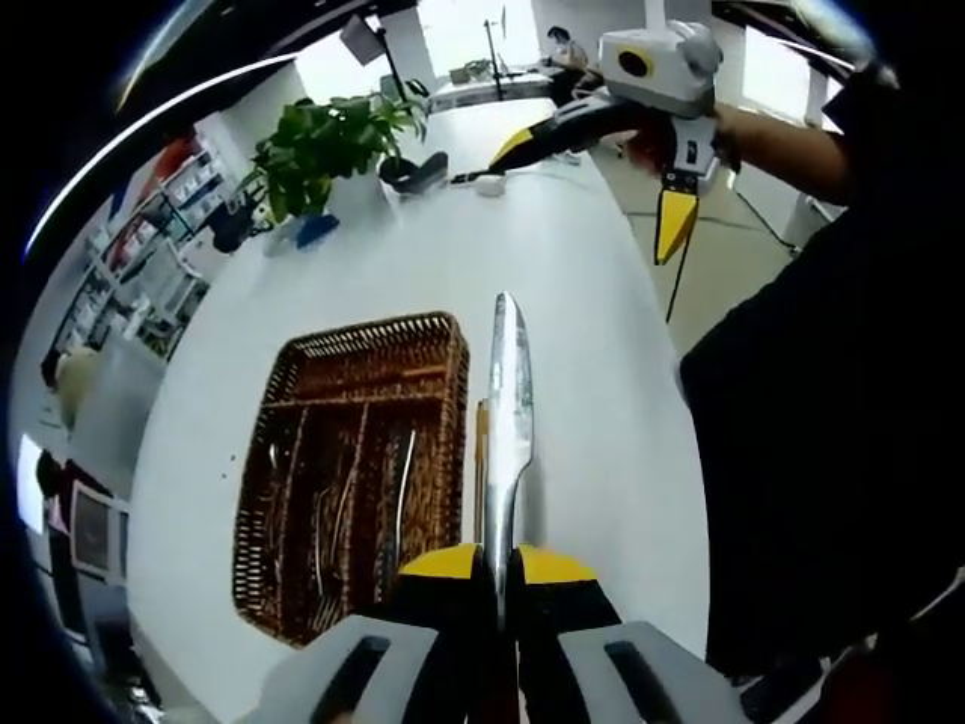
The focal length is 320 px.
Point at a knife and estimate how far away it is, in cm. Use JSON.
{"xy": [510, 380], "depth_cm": 14.0}
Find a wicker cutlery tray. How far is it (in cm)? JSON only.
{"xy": [326, 566], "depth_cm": 25.6}
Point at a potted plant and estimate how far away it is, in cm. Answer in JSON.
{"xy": [326, 147], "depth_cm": 37.9}
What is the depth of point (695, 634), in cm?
18.2
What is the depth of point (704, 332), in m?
1.148
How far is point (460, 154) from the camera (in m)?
0.694
